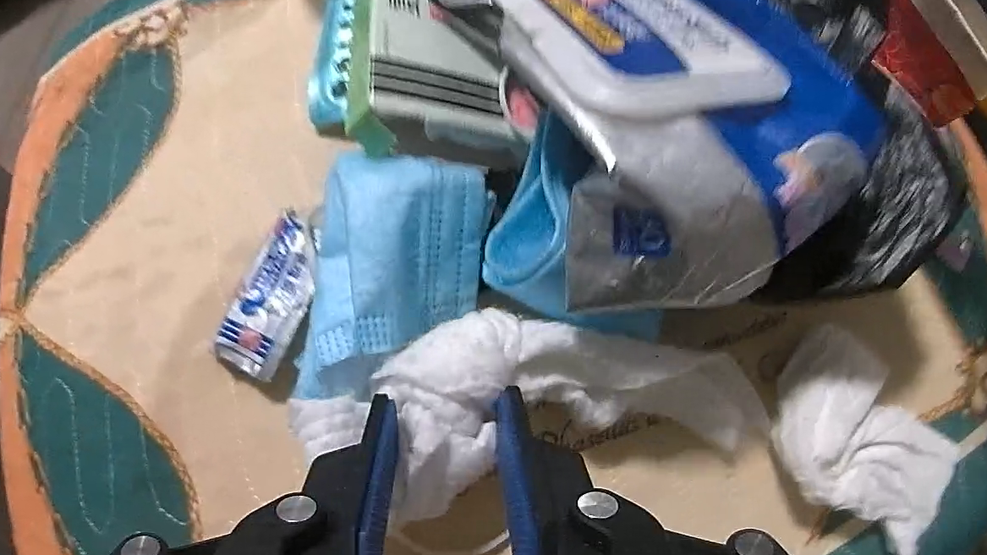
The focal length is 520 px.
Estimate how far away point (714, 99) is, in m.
0.110
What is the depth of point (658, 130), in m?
0.108
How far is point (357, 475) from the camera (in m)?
0.087
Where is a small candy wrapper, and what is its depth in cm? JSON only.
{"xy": [272, 298], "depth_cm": 16.8}
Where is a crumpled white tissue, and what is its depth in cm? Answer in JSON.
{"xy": [450, 442], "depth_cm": 12.8}
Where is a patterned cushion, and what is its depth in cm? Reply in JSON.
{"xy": [95, 247], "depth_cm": 19.4}
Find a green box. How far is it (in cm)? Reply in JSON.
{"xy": [416, 35], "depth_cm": 17.3}
